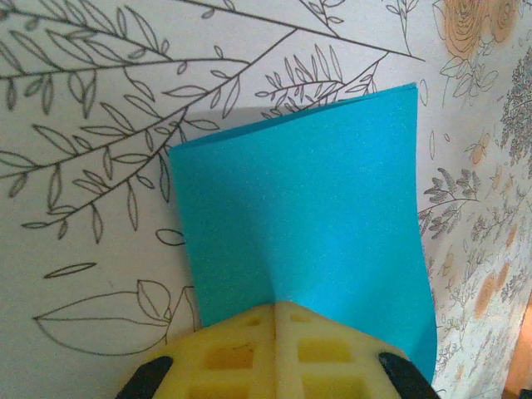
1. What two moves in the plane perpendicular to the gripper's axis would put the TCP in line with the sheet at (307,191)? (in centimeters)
Right: 0.9 cm, up: 3.6 cm
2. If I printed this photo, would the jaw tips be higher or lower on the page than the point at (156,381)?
Higher
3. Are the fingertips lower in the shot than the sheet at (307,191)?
Yes
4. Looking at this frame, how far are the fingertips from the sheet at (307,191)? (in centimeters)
Approx. 3.8 cm
